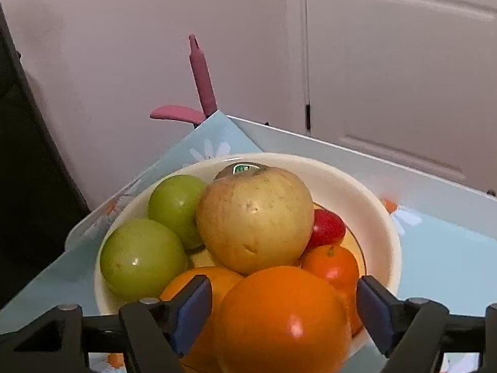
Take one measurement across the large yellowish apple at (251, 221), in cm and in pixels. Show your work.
Physical size ≈ 6.8 cm
Endpoints: (199, 233), (313, 207)
Size in the image = √((313 - 199)² + (233 - 207)²) = 117 px
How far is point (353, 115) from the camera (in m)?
1.310
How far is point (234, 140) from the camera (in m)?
0.342
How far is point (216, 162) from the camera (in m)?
0.309
